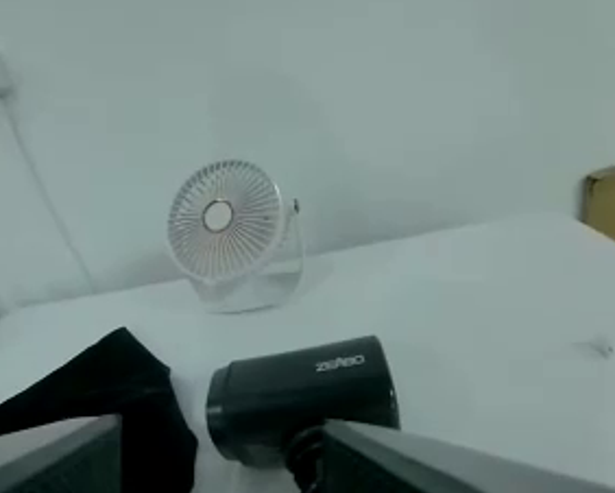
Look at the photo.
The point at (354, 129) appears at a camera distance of 55 cm.
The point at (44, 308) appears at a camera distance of 58 cm.
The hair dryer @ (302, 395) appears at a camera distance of 18 cm.
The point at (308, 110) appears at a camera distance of 53 cm.
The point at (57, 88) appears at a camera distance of 46 cm.
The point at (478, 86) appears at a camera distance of 53 cm.
